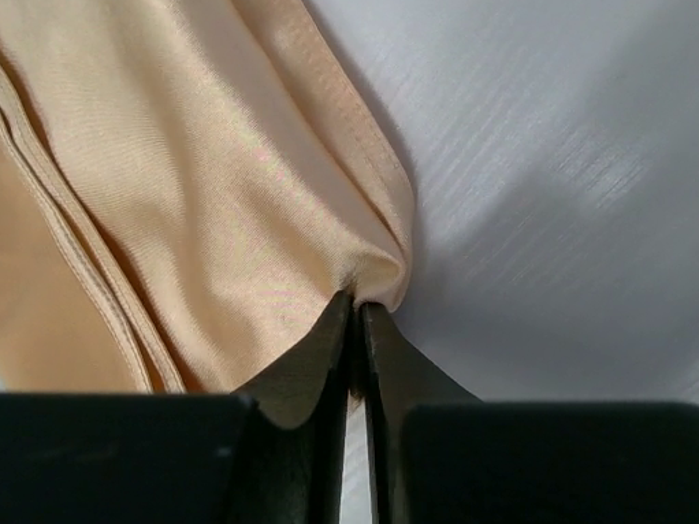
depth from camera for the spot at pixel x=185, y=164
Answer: Looks like 6.5 in.
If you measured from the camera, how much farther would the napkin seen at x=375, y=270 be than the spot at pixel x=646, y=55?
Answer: It's 1.1 in farther away.
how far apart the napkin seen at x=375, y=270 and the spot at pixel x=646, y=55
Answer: Roughly 3.0 in in a straight line.
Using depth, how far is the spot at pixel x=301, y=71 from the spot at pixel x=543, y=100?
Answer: Straight line: 2.5 in.
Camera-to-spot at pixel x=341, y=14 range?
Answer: Its depth is about 5.5 in.
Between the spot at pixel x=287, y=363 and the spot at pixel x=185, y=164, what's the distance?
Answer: It's about 3.6 in.
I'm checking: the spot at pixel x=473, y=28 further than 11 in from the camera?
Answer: no
